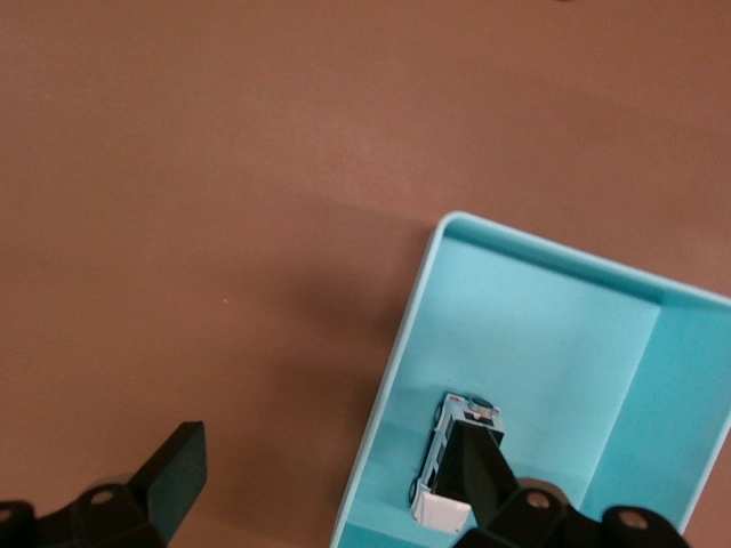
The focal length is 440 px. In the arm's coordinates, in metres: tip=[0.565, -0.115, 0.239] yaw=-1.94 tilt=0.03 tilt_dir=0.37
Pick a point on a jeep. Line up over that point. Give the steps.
Jeep: at (440, 452)
Going straight down, the gripper lands at: (359, 315)
Gap right in the picture ≈ 0.069 m
Gap up in the picture ≈ -0.113 m
Picture right, in the arm's axes = (cos(yaw), sin(yaw)) = (cos(-1.94), sin(-1.94)) = (-0.361, -0.933)
Picture up, in the arm's axes = (-sin(yaw), cos(yaw)) = (0.933, -0.361)
Move = gap right × picture right + gap up × picture up = 0.069 × (-0.361, -0.933) + (-0.113) × (0.933, -0.361) = (-0.130, -0.024) m
New position = tip + move = (0.565, -0.115) + (-0.130, -0.024) = (0.435, -0.139) m
Length of the move = √((-0.130)² + (-0.024)²) = 0.132 m
Lined up before moving (within 0.02 m)? 0.132 ≥ 0.02, so no
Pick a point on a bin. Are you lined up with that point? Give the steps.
Bin: at (548, 331)
Going straight down, the gripper lands at: (359, 315)
Gap right in the picture ≈ 0.173 m
Gap up in the picture ≈ -0.016 m
Picture right, in the arm's axes = (cos(yaw), sin(yaw)) = (cos(-1.94), sin(-1.94)) = (-0.361, -0.933)
Picture up, in the arm's axes = (-sin(yaw), cos(yaw)) = (0.933, -0.361)
Move = gap right × picture right + gap up × picture up = 0.173 × (-0.361, -0.933) + (-0.016) × (0.933, -0.361) = (-0.077, -0.156) m
New position = tip + move = (0.565, -0.115) + (-0.077, -0.156) = (0.488, -0.271) m
Length of the move = √((-0.077)² + (-0.156)²) = 0.174 m
Lined up (within 0.02 m)? 0.174 ≥ 0.02, so no
